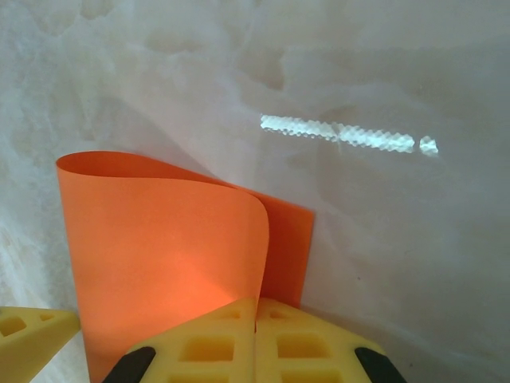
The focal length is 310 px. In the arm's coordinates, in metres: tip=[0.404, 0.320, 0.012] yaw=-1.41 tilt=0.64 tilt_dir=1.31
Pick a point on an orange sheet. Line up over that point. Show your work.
Orange sheet: at (170, 242)
Spot straight below the gripper: (261, 309)
Offset right in the picture ≈ -0.030 m
Offset up in the picture ≈ 0.018 m
Picture right, in the arm's axes = (cos(yaw), sin(yaw)) = (cos(-1.41), sin(-1.41)) = (0.160, -0.987)
Picture up, in the arm's axes = (-sin(yaw), cos(yaw)) = (0.987, 0.160)
Move = offset right × picture right + offset up × picture up = -0.030 × (0.160, -0.987) + 0.018 × (0.987, 0.160) = (0.013, 0.032) m
Target = tip + move = (0.404, 0.320) + (0.013, 0.032) = (0.417, 0.352) m
Length of the move = √(0.013² + 0.032²) = 0.035 m
Lined up before the move (within 0.02 m)? 0.035 ≥ 0.02, so no
